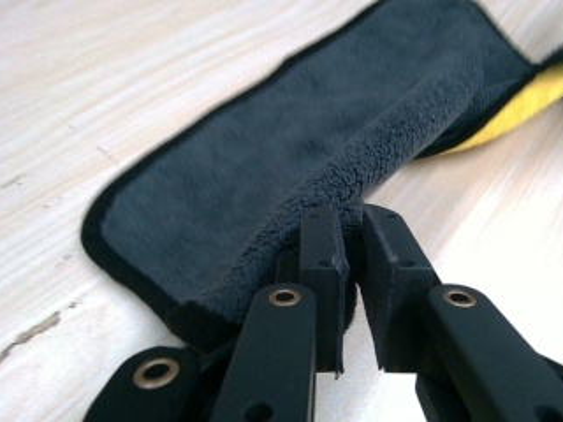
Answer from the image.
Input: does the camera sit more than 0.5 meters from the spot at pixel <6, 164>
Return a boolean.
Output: false
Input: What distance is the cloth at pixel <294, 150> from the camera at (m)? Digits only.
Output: 0.234
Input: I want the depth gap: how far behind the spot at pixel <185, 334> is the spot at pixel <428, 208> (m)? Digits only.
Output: 0.056
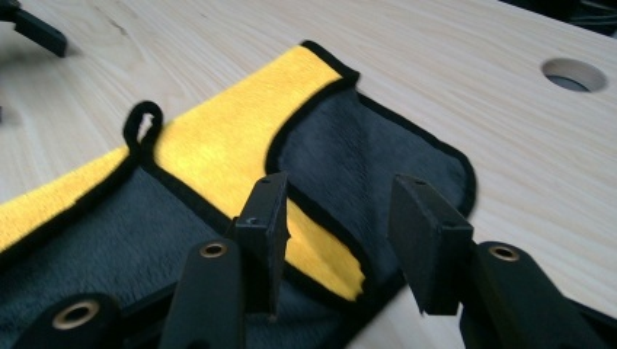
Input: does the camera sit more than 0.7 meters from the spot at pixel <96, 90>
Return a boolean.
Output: false
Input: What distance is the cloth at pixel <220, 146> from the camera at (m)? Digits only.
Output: 0.220
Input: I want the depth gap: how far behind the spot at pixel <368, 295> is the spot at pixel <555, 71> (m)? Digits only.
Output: 0.129
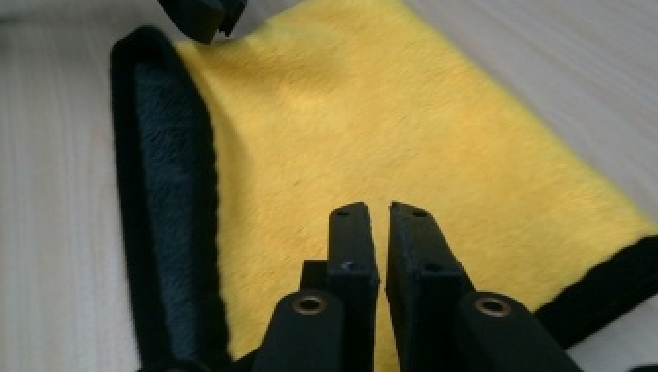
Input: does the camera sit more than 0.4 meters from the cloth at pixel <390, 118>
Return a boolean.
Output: false
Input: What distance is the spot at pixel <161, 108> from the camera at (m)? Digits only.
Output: 0.210
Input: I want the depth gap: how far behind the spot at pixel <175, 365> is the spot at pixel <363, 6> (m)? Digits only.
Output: 0.177
